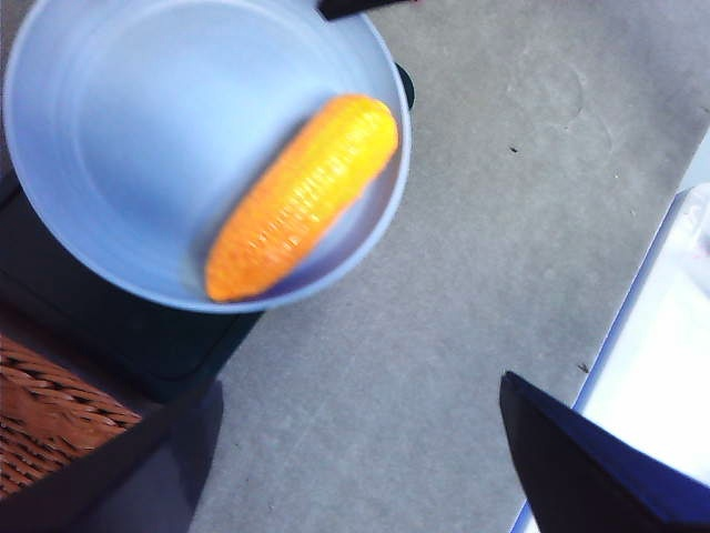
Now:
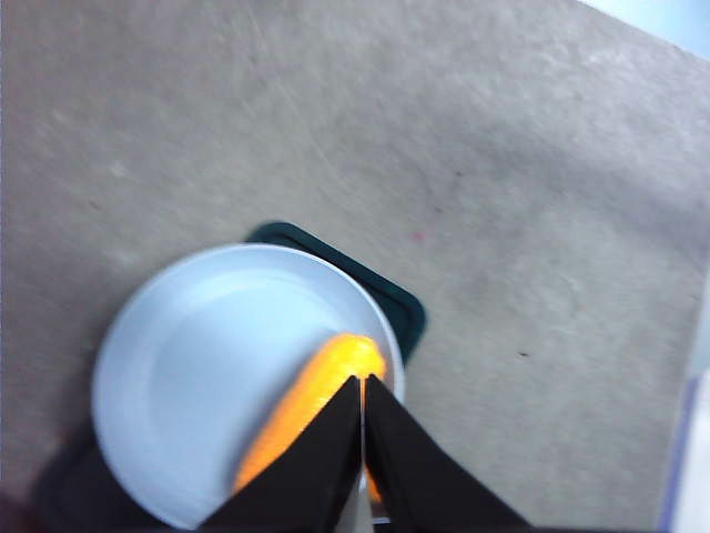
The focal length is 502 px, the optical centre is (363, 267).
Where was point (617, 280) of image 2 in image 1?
[629, 80]
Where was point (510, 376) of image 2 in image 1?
[495, 171]
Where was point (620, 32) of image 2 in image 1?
out of view
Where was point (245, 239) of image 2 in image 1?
out of view
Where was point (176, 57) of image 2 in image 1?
out of view
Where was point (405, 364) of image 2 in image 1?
hidden
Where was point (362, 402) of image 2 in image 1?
on the gripper
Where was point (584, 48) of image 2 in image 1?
out of view
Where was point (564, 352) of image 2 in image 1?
[555, 152]
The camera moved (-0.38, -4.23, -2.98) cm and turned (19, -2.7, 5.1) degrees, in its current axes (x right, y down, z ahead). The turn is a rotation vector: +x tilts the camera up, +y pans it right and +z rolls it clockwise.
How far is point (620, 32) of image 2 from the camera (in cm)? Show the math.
Match in image 1: out of view, so can't triangulate
Depth by eye: about 66.1 cm
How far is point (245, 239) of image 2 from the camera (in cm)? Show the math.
Match in image 1: out of view, so can't triangulate
Depth by eye: about 43.3 cm
